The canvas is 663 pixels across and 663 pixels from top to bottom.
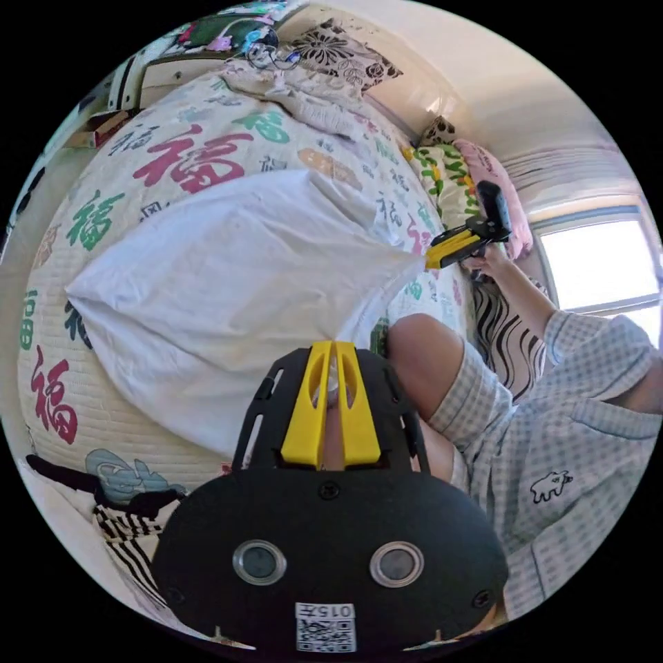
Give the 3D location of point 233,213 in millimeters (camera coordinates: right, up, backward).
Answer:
(-145, 178, -221)

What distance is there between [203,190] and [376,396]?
1.107ft

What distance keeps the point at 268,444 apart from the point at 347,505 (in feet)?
0.12

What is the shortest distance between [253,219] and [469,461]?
0.55 metres

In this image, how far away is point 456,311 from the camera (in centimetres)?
67.3

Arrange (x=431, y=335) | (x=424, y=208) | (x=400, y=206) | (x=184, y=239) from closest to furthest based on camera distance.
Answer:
(x=184, y=239)
(x=431, y=335)
(x=400, y=206)
(x=424, y=208)

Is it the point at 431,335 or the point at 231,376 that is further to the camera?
the point at 431,335

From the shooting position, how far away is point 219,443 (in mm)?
184

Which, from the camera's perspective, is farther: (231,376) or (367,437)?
(231,376)

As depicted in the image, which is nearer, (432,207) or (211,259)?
(211,259)

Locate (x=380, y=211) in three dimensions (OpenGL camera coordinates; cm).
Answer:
(12.0, 32.8, -43.5)

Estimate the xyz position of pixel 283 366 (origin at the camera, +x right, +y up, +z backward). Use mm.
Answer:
(-27, -15, -98)

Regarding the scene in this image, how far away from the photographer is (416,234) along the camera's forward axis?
0.54 meters

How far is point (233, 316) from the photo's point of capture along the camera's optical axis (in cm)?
22.0

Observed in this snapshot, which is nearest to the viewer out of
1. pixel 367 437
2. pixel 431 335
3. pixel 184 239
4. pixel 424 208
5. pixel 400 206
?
pixel 367 437

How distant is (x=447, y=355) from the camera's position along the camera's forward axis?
30.8 cm

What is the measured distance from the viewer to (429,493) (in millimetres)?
42

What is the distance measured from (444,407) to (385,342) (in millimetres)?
170

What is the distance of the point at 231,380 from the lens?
0.21 meters

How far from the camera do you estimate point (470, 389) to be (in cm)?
29.3

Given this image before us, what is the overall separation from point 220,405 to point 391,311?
1.184 feet

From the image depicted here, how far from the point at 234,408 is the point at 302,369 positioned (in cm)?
16.7

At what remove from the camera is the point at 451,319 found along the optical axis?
619 mm
